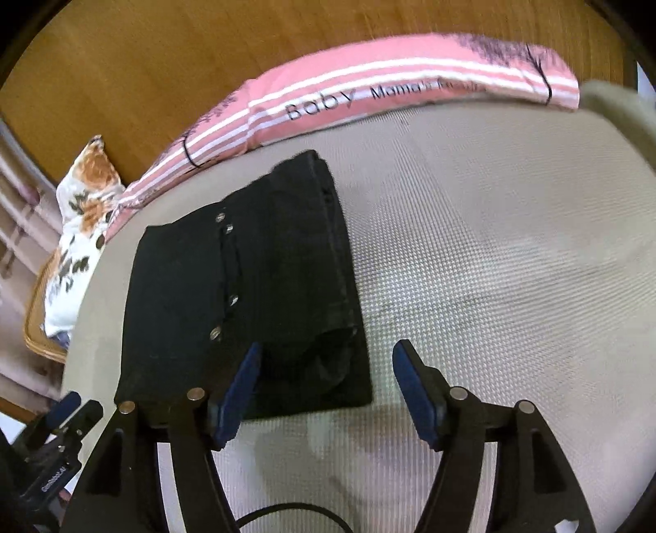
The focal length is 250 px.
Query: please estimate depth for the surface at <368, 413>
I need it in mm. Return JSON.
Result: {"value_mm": 132}
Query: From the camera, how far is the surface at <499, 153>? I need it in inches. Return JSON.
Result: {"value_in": 7.5}
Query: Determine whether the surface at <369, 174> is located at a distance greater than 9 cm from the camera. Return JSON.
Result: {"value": true}
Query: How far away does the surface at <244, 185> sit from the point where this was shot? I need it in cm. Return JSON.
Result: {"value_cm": 29.8}
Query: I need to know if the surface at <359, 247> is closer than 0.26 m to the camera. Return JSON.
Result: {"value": true}
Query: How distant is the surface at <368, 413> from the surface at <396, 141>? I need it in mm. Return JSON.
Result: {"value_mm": 264}
